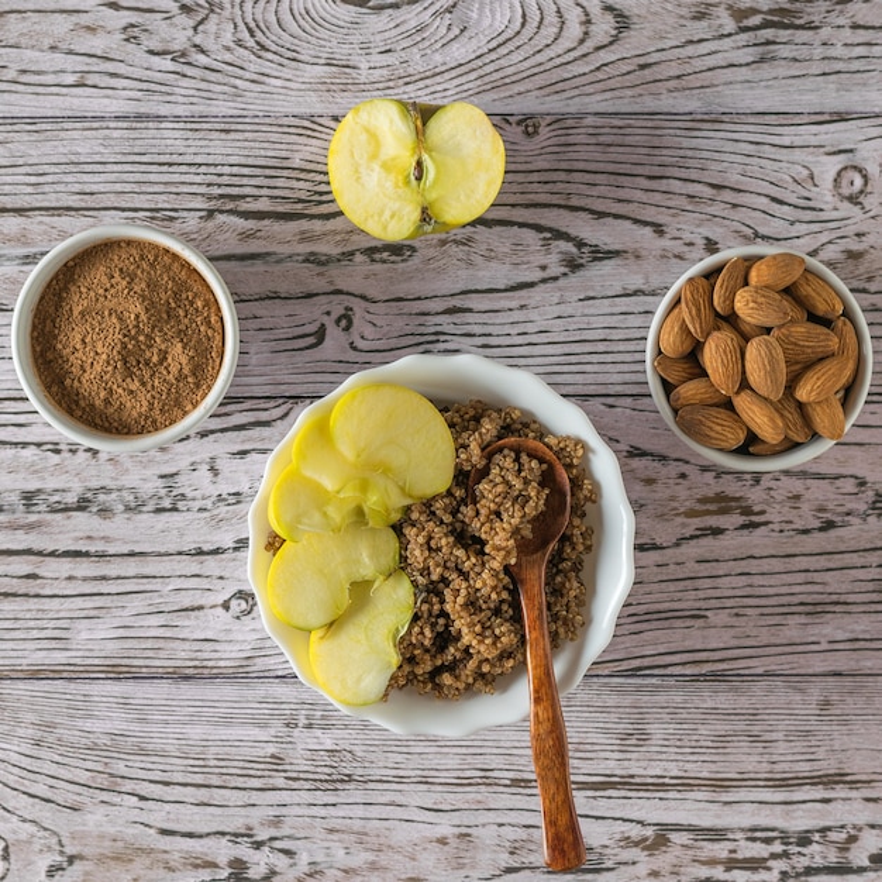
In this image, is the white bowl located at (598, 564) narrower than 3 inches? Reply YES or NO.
NO
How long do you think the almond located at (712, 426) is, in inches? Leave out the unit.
1.1
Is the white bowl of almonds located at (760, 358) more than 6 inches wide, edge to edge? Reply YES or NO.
NO
